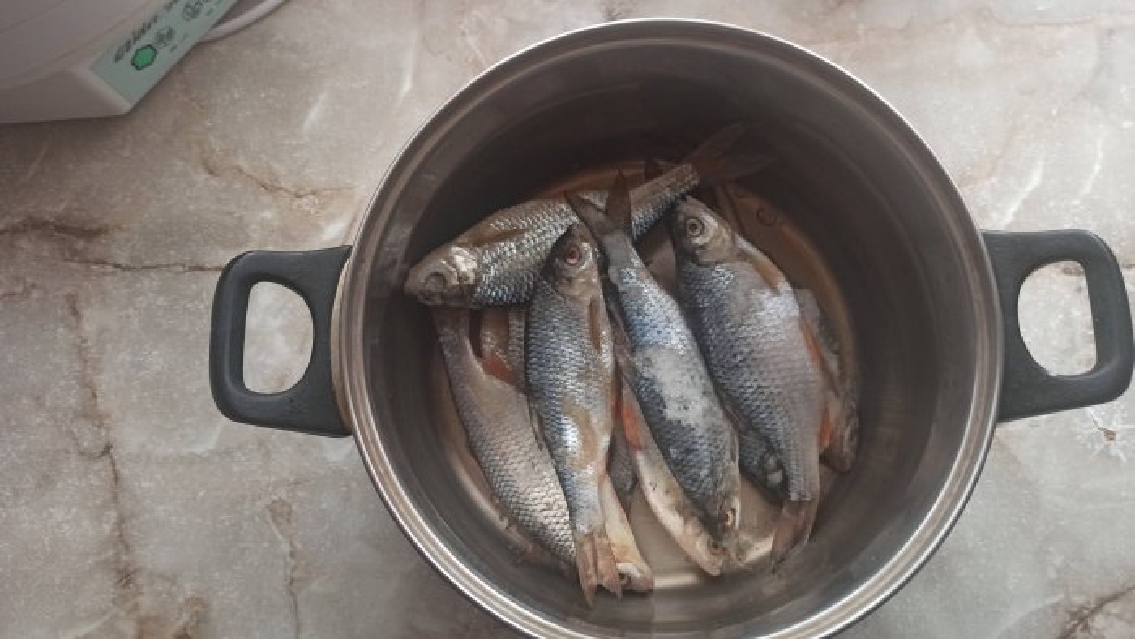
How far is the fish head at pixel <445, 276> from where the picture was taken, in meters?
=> 0.617 m
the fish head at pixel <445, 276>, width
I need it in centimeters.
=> 2.3 cm
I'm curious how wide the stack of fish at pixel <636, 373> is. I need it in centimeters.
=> 17.4 cm
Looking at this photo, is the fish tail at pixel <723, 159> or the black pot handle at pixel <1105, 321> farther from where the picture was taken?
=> the fish tail
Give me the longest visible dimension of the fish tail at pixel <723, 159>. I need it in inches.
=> 1.4 in
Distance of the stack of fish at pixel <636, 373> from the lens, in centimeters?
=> 63.2 cm
